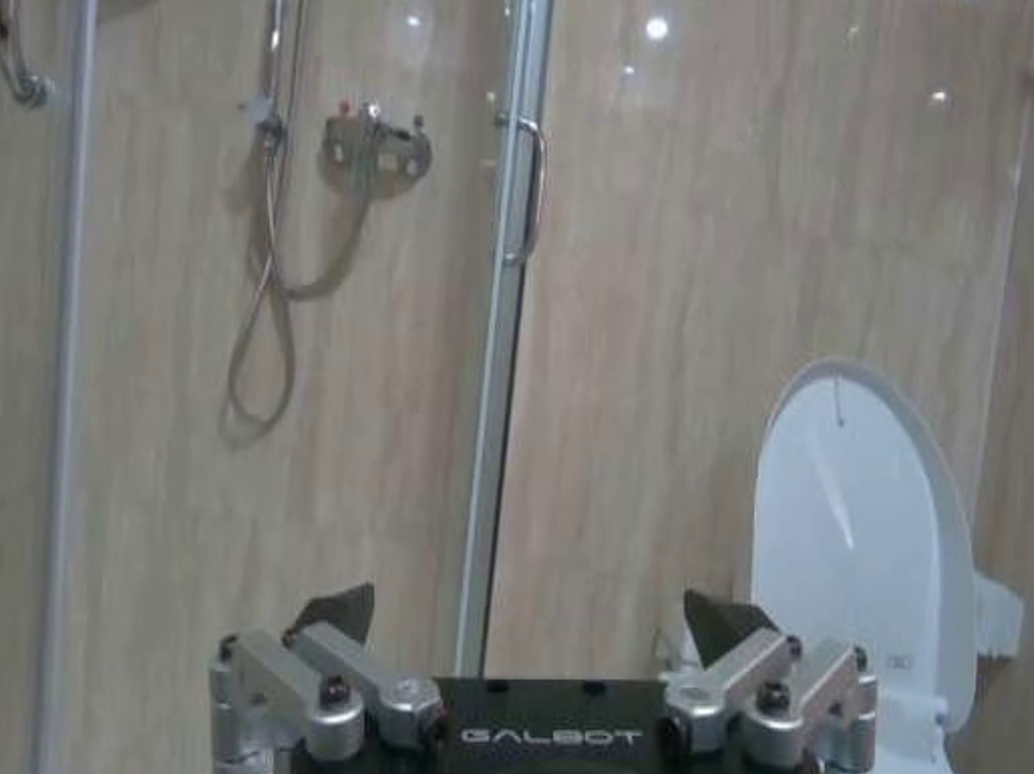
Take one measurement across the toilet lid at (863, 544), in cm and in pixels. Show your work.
Real size ~ 37.0 cm
Endpoints: (755, 544), (968, 544)
Apparent size = 968 - 755 = 213 px
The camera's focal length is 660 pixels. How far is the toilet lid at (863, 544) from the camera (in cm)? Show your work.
Distance = focal length * real size / apparent size = 660 * 37.0 / 213 = 114.6 cm
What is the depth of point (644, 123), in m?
1.388
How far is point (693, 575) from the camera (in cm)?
140.4
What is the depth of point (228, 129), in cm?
129.3
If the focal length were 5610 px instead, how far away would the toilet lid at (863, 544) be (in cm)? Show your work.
Distance = focal length * real size / apparent size = 5610 * 37.0 / 213 = 974.5 cm
